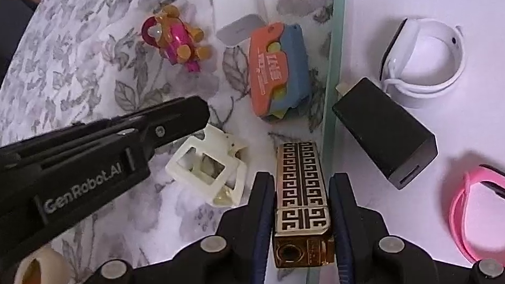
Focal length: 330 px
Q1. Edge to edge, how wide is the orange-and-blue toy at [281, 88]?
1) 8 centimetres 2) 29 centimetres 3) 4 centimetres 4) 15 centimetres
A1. 3

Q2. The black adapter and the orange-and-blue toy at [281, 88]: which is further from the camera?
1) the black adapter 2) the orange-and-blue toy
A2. 2

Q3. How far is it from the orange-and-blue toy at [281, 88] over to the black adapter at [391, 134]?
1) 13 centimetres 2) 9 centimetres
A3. 2

